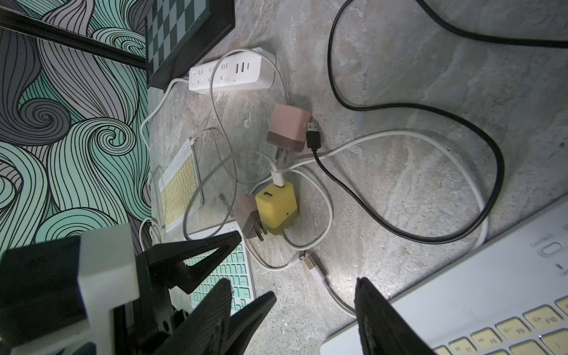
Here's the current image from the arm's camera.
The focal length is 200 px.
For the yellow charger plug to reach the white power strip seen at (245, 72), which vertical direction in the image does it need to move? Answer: up
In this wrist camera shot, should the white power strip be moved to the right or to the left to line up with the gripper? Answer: right
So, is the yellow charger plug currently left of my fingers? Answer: yes
